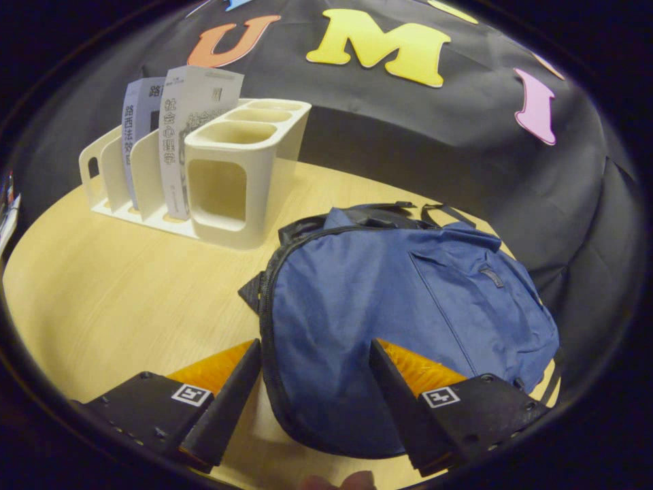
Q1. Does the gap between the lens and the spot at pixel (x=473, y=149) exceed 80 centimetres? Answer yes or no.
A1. No

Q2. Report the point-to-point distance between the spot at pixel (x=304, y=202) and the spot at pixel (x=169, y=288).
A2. The spot at pixel (x=169, y=288) lies at a distance from the spot at pixel (x=304, y=202) of about 29.8 centimetres.

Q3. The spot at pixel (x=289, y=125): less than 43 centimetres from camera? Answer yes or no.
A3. Yes

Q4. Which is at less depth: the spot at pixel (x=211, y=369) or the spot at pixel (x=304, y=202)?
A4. Between the spot at pixel (x=211, y=369) and the spot at pixel (x=304, y=202), the one closer to the camera is the spot at pixel (x=211, y=369).

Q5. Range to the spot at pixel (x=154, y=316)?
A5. The spot at pixel (x=154, y=316) has a depth from the camera of 17.3 centimetres.

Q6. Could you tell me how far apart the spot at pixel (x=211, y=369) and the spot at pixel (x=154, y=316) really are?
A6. The estimated distance from the spot at pixel (x=154, y=316) to the spot at pixel (x=211, y=369) is 14.8 centimetres.

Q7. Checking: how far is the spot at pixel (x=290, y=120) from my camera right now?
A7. The depth of the spot at pixel (x=290, y=120) is 26.3 centimetres.

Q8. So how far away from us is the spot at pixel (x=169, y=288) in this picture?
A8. Seen from the camera, the spot at pixel (x=169, y=288) lies at a depth of 20.6 centimetres.

